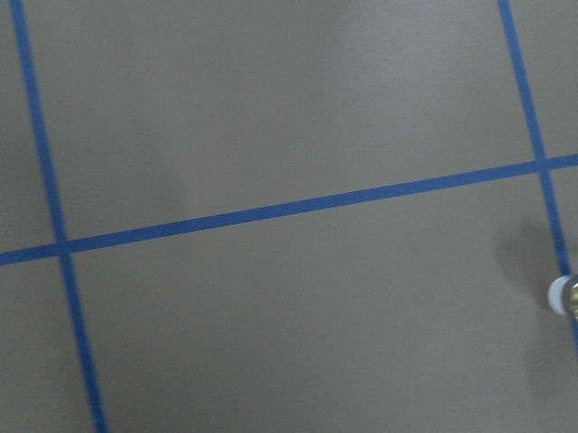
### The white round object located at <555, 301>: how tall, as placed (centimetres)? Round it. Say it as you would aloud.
Two centimetres

